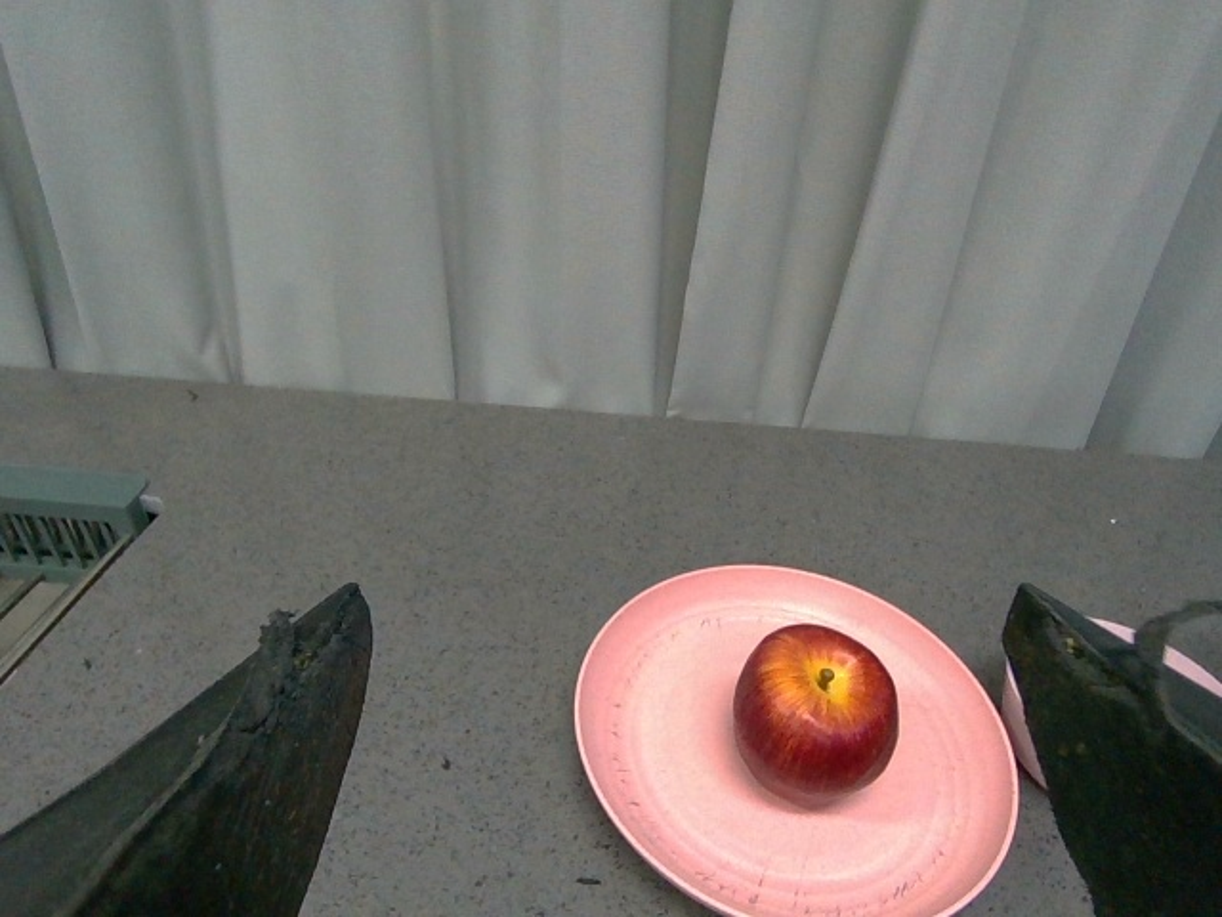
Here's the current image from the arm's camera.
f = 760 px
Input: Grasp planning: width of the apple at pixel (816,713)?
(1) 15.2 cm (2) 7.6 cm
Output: 2
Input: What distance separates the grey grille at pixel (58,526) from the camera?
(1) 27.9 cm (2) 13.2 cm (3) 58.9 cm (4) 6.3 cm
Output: 3
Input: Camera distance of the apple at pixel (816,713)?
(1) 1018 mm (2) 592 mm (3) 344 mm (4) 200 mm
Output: 3
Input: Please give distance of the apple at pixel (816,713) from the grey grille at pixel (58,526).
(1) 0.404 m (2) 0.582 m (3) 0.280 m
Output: 2
